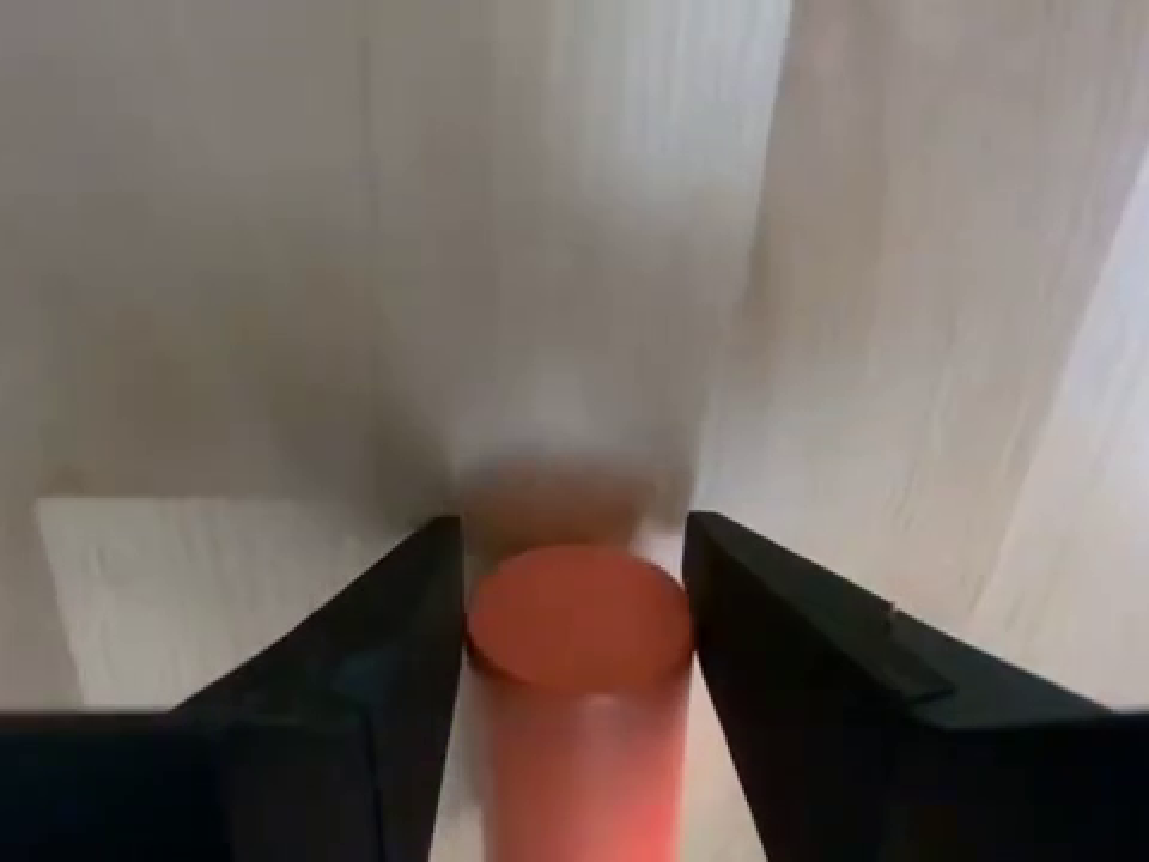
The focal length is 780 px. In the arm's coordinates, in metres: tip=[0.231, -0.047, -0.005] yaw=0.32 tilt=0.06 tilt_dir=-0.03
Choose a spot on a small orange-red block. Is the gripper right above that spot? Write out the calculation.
Small orange-red block: at (575, 628)
Going straight down, the gripper lands at: (569, 564)
Error right in the picture ≈ -0.002 m
Error up in the picture ≈ 0.001 m
Picture right, in the arm's axes = (cos(yaw), sin(yaw)) = (cos(0.32), sin(0.32)) = (0.949, 0.315)
Picture up, in the arm's axes = (-sin(yaw), cos(yaw)) = (-0.315, 0.949)
Move = error right × picture right + error up × picture up = -0.002 × (0.949, 0.315) + 0.001 × (-0.315, 0.949) = (-0.002, 0.000) m
New position = tip + move = (0.231, -0.047) + (-0.002, 0.000) = (0.229, -0.047) m
Length of the move = √((-0.002)² + 0.000²) = 0.002 m
Lined up (within 0.02 m)? 0.002 < 0.02, so yes
